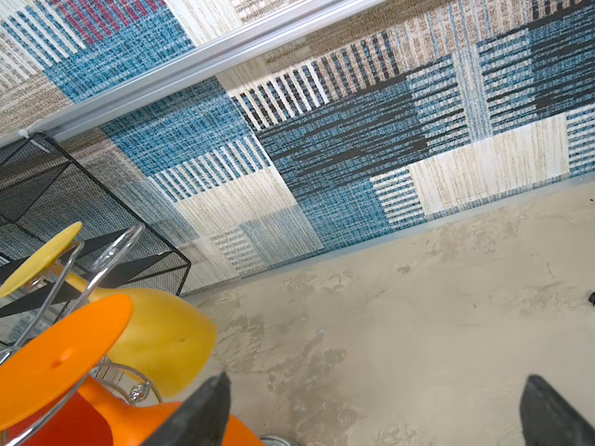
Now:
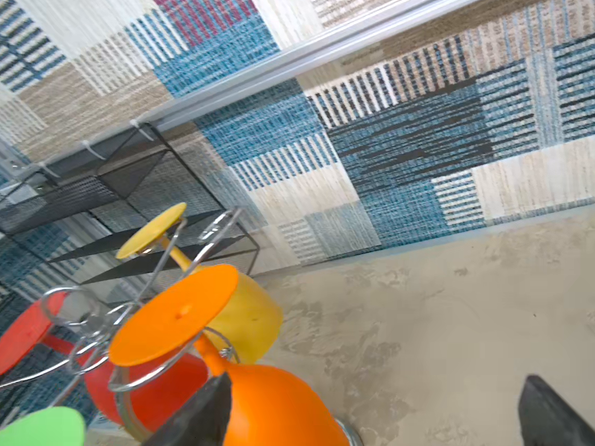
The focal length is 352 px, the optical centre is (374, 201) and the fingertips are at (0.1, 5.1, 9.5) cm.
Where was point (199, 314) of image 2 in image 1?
[83, 358]
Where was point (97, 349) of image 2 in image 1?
out of view
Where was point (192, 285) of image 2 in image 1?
[75, 323]
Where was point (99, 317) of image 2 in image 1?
out of view
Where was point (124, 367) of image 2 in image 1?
out of view
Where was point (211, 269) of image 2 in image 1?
[103, 300]
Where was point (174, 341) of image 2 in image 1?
[50, 394]
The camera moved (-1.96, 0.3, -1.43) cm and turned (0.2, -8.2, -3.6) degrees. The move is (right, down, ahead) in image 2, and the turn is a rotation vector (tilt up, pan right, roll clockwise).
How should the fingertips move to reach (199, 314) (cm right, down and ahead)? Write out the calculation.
Match in image 1: (83, 358)
Lens distortion: small
Corrected for the turn = (83, 358) rotated by (-0.2, 8.2, 3.6) degrees = (151, 329)
Shift in x = 151 - 199 = -48 px
Pixels from centre = 151 - 374 = -223 px
Depth = (focal length * move right - pixels from centre * move ahead) / shift = (352 * (-1.96) - (-223) * (-1.43)) / (-48) = (-689.92 - 318.89) / (-48) = -1008.81 / (-48) = 21.0 cm
Right of the camera: about -10.4 cm
Down from the camera: about 6.3 cm
From the fingertips = (right, down, depth) - fingertips = (-10.4, 6.3, 21.0) - (0.1, 5.1, 9.5) = (-10.5, 1.2, 11.5) cm
If I closed now, would that point be between the fingertips? no
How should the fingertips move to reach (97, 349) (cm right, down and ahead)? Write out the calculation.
Match in image 1: out of view, so can't triangulate
Estimated depth: about 25.4 cm
Right of the camera: about -20.1 cm
Down from the camera: about 10.0 cm
From the fingertips = (right, down, depth) - fingertips = (-20.1, 10.0, 25.4) - (0.1, 5.1, 9.5) = (-20.2, 4.9, 15.9) cm
If I closed now, would that point be between the fingertips? no
